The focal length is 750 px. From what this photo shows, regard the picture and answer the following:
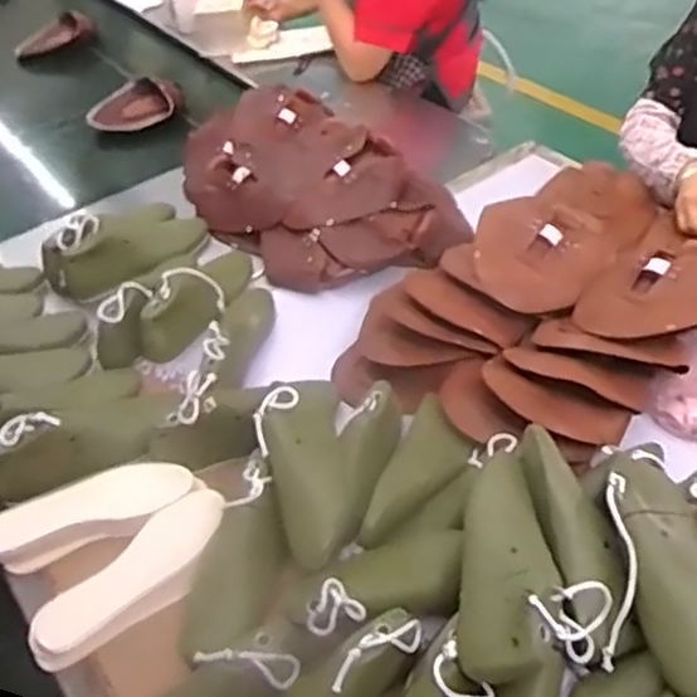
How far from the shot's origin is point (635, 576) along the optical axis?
712 millimetres

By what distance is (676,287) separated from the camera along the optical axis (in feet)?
3.186

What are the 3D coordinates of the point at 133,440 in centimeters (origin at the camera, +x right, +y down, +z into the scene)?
(-27.4, 11.8, 95.4)

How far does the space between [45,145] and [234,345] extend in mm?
985

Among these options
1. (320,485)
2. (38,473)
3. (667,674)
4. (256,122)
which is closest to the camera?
(667,674)

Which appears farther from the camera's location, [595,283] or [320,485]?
[595,283]

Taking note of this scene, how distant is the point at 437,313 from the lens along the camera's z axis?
1010 mm

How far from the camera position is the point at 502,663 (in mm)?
666

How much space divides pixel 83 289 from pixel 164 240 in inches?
6.04

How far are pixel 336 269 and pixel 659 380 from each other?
0.508 metres

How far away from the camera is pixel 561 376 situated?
0.956m

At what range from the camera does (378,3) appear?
160.2 cm

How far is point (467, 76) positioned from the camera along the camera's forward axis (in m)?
1.906

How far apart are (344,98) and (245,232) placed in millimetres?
588

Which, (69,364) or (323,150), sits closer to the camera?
(69,364)

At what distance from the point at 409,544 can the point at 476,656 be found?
0.154m

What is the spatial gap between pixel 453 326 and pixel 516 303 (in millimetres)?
115

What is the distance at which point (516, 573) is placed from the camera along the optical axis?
0.707 m

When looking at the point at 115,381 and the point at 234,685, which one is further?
the point at 115,381

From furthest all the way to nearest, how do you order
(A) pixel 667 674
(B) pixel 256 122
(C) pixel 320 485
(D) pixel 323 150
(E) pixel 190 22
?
(E) pixel 190 22, (B) pixel 256 122, (D) pixel 323 150, (C) pixel 320 485, (A) pixel 667 674

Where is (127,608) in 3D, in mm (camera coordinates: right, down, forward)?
(-242, 284, 817)

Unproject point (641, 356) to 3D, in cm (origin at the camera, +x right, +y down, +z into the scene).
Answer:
(37.4, 1.0, 95.3)

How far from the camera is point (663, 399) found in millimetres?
978
